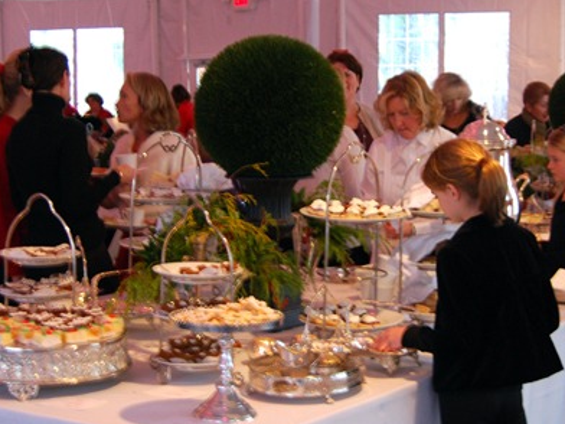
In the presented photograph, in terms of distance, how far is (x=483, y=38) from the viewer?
1082 cm

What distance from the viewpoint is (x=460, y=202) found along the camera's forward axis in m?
2.29

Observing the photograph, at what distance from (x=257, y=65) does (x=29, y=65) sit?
90 cm

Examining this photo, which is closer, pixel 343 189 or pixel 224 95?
pixel 224 95

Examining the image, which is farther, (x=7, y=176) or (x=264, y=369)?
(x=7, y=176)

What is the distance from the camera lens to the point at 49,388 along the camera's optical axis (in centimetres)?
218

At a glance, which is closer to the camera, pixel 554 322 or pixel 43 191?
pixel 554 322

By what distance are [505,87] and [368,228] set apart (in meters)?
8.03

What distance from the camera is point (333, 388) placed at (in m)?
2.12

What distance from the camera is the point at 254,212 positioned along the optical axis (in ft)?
8.99

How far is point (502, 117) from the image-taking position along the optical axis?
35.4ft

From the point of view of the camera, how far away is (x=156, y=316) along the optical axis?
2386 millimetres

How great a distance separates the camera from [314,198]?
10.4ft

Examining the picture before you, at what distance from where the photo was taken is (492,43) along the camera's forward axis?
1078 centimetres

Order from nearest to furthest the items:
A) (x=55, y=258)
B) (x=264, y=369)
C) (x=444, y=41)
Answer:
1. (x=264, y=369)
2. (x=55, y=258)
3. (x=444, y=41)

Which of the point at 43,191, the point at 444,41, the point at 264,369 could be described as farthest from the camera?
the point at 444,41

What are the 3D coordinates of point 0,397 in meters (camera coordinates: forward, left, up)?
(2.15, 0.54, -0.36)

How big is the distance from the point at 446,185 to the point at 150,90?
210 cm

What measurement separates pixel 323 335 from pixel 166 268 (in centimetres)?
43

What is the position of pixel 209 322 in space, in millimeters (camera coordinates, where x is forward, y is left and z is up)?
(2029, 133, -201)

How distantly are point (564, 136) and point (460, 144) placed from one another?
1.02 m

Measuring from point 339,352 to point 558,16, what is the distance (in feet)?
28.6

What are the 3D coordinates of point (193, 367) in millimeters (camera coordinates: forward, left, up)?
(2226, 177, -310)
